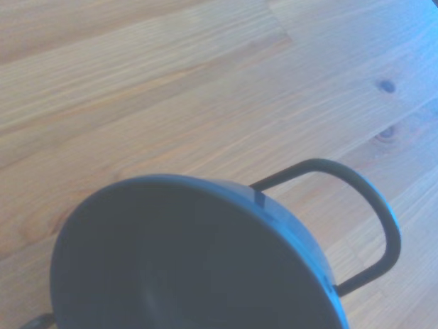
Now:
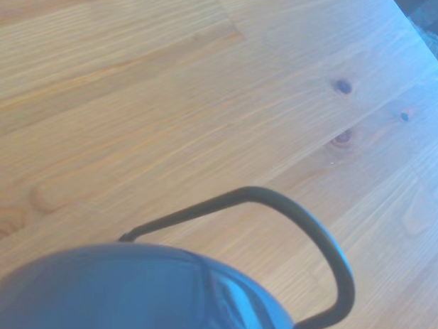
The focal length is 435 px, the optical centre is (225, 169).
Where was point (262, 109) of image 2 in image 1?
[311, 107]
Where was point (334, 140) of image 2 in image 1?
[379, 135]
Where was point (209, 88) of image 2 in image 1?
[264, 89]
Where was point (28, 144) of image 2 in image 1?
[115, 136]
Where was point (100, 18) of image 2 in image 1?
[170, 30]
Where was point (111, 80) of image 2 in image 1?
[180, 82]
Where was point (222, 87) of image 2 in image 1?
[275, 88]
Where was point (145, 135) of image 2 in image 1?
[209, 129]
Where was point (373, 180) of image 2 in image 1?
[416, 173]
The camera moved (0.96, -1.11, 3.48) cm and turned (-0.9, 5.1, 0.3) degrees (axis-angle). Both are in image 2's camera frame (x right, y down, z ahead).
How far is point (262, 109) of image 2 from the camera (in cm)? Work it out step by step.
Same point in image 1: (311, 107)
Lens distortion: small
Without the rotation = (311, 107) rotated by (0.9, -5.1, -0.3) degrees = (271, 101)
Shift in x = 271 - 262 = 9 px, too small to triangulate
Depth ≈ 29.4 cm
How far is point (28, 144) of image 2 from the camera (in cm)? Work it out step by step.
Same point in image 1: (115, 136)
Lens distortion: small
Without the rotation = (115, 136) rotated by (0.9, -5.1, -0.3) degrees = (72, 129)
Shift in x = 72 - 28 = 44 px
Pixels from centre = 72 - 225 = -153 px
Depth = (focal length · move right - pixels from centre · move ahead) / shift = (435 · 0.96 - (-153) · 3.48) / 44 = (417.6 - (-532.44)) / 44 = 950.04 / 44 = 21.6 cm
